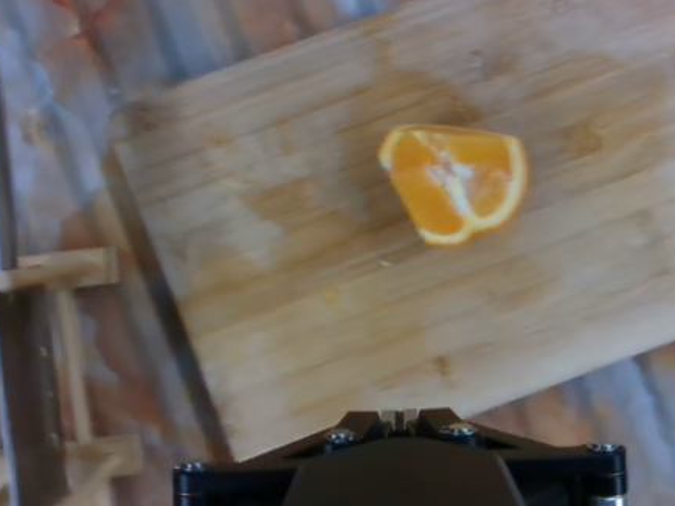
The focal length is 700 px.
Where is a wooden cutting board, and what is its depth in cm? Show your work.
Pixel: (346, 318)
Edges: (375, 17), (515, 396)
Size in the image = √((515 − 375)² + (396 − 17)²) = 404 px
Real size ≈ 23.1 cm
Depth = focal length × real size / size in the image = 700 × 23.1 / 404 = 40.0 cm
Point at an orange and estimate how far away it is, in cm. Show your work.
Pixel: (456, 166)
Edges: (393, 185), (525, 185)
Size in the image = 525 − 393 = 132 px
Real size ≈ 7.1 cm
Depth = focal length × real size / size in the image = 700 × 7.1 / 132 = 37.7 cm
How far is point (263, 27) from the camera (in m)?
0.41
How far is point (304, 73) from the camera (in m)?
0.40
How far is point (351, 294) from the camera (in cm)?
40.2
